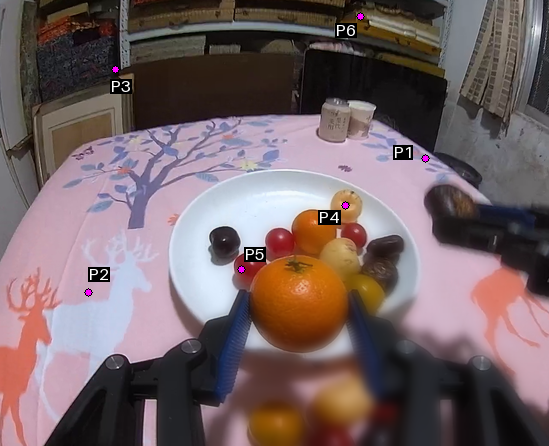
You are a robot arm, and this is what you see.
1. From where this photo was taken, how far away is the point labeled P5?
Around 0.229 metres
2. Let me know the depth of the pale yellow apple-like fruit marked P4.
Around 0.304 metres
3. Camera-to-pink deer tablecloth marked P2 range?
Around 0.220 metres
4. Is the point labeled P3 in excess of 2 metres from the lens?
No
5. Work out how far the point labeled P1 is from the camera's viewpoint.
Around 0.520 metres
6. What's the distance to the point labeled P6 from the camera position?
Around 1.062 metres
